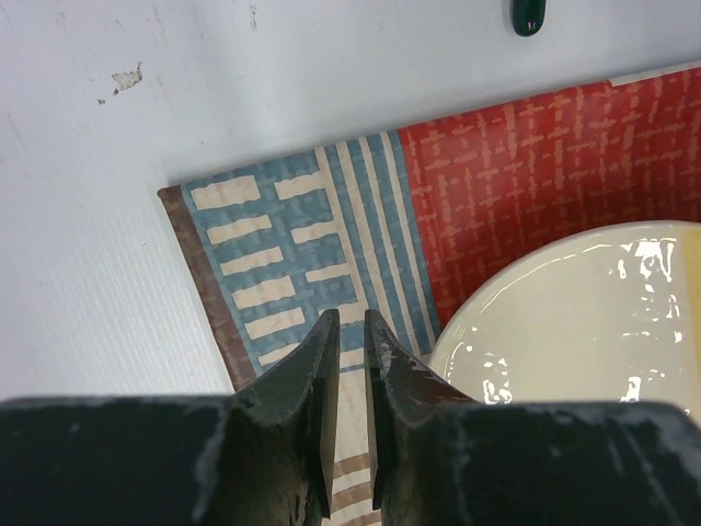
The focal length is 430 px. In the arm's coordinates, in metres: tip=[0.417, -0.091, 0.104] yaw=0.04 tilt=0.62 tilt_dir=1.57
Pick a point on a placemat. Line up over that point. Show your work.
Placemat: pixel (395, 221)
Spot straight below the gripper: (347, 258)
Error right in the image ≈ 0.026 m
Error up in the image ≈ 0.020 m
Image right, in the arm's axes = (cos(yaw), sin(yaw)) = (cos(0.04), sin(0.04)) = (0.999, 0.040)
Image up, in the arm's axes = (-sin(yaw), cos(yaw)) = (-0.040, 0.999)
Move = error right · image right + error up · image up = 0.026 · (0.999, 0.040) + 0.020 · (-0.040, 0.999) = (0.025, 0.021) m
New position = tip + move = (0.417, -0.091) + (0.025, 0.021) = (0.442, -0.070) m
Distance to move = √(0.025² + 0.021²) = 0.033 m
Lined up to begin with (within 0.02 m)? 0.033 ≥ 0.02, so no
